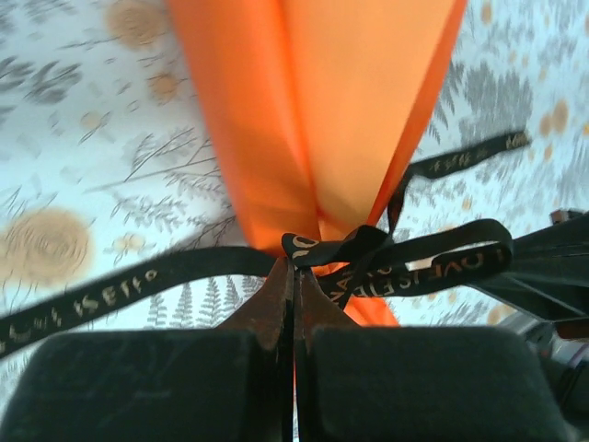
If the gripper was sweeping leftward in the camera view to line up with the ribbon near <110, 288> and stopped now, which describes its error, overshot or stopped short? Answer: stopped short
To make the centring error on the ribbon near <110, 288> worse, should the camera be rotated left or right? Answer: right
